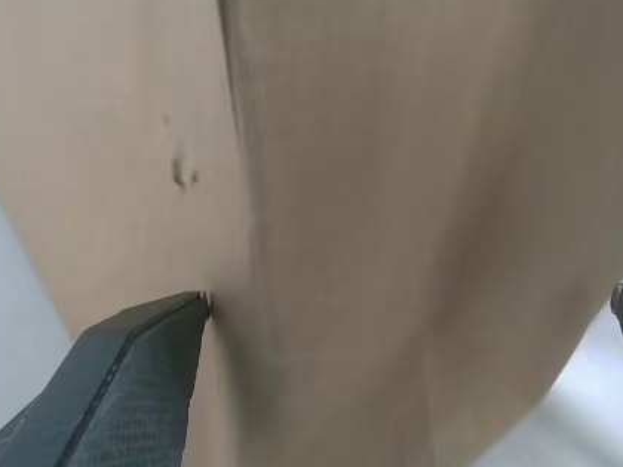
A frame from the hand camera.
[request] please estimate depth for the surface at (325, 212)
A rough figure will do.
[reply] 7 centimeters.
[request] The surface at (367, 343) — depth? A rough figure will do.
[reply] 9 centimeters.
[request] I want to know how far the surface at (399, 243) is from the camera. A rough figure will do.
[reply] 8 centimeters.
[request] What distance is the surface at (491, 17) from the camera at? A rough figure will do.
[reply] 7 centimeters.
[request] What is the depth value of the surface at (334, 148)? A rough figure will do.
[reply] 7 centimeters.
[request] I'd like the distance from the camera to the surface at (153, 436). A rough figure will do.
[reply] 7 centimeters.
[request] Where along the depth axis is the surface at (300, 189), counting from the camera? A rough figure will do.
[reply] 7 centimeters.
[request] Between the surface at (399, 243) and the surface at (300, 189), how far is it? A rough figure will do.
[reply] 2 centimeters.
